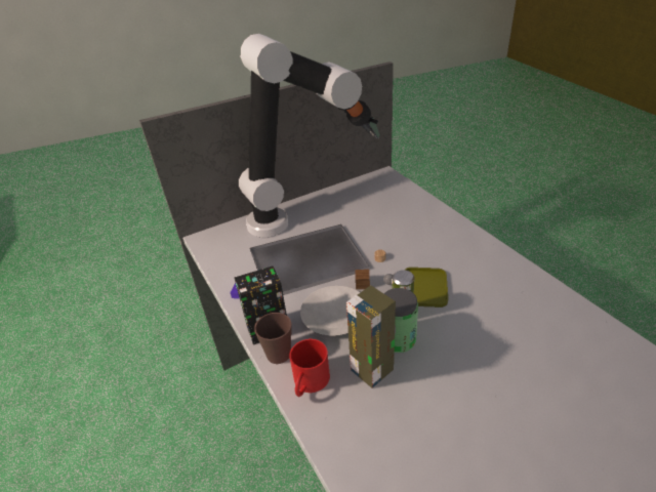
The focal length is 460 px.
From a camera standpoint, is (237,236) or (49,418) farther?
(49,418)

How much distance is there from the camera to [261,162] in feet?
4.484

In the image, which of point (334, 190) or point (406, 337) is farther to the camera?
point (334, 190)

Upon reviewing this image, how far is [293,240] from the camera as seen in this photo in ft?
4.803

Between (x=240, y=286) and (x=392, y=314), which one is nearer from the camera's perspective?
(x=392, y=314)

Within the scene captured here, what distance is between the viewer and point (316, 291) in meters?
1.249

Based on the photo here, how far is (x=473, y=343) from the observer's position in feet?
3.590

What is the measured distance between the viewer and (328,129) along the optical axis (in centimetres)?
158.2

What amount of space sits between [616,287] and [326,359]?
1.788 meters

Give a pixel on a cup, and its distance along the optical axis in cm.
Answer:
(272, 330), 111.1 cm

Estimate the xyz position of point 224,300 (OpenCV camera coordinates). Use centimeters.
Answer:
(-27.7, 14.8, 127.7)

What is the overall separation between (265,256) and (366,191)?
0.476 metres

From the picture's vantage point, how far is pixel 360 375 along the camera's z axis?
103.7cm

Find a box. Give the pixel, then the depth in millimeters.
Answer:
[371,335], 914 millimeters

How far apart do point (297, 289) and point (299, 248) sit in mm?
185

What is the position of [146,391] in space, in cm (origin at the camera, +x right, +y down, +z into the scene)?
(-71.8, 57.4, 189.2)

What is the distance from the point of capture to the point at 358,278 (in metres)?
1.250

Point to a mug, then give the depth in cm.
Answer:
[309, 359], 107.7 cm

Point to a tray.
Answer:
[429,286]

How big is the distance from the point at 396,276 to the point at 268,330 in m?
0.329

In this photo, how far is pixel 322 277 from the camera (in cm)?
131.8
